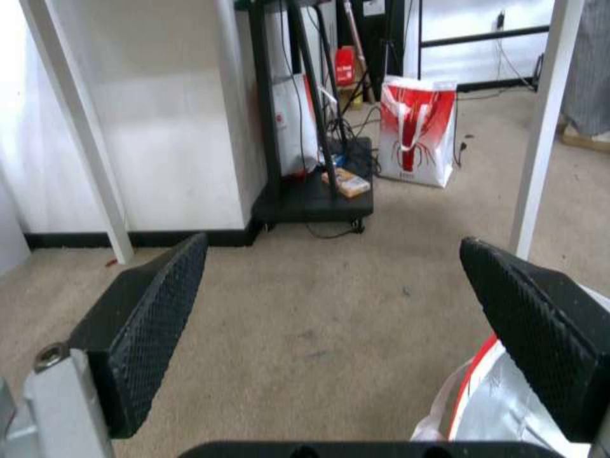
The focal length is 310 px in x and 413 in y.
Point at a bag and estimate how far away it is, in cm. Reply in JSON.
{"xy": [418, 109], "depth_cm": 115.3}
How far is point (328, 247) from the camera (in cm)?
97.4
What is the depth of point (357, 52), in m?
2.481
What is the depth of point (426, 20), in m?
2.447
